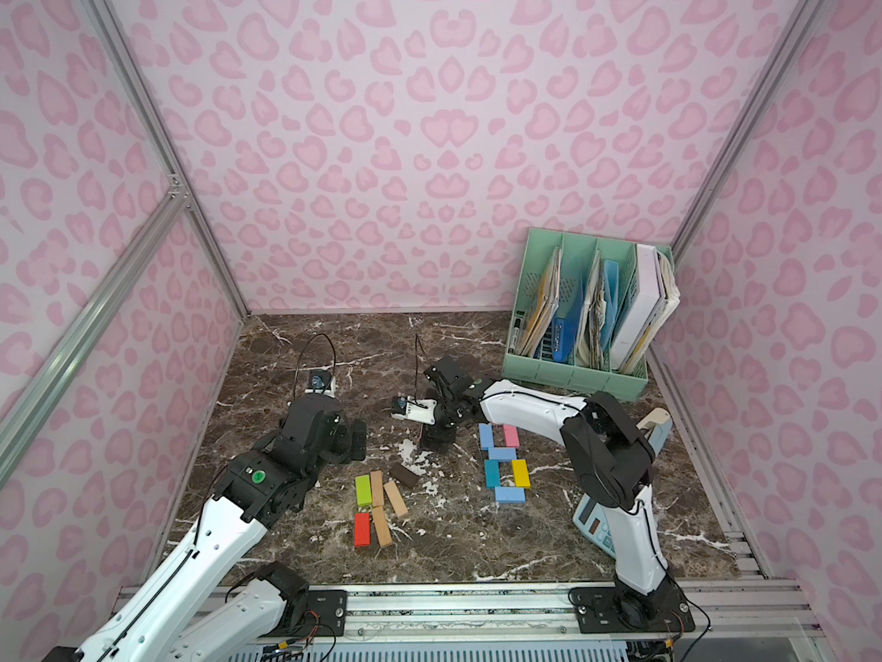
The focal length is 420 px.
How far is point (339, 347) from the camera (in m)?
1.161
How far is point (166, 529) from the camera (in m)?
0.895
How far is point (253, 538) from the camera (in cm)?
47.4
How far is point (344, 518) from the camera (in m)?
0.864
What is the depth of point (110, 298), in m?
0.716
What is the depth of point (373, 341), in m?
1.170
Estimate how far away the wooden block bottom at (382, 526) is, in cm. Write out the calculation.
Edge pixels: (377, 506), (386, 546)
Actual span ≈ 7.7 cm
Span in the image = √((386 − 377)² + (546 − 506)²) = 41 px
Depth = focal length × actual span / span in the image = 420 × 7.7 / 41 = 78.9 cm
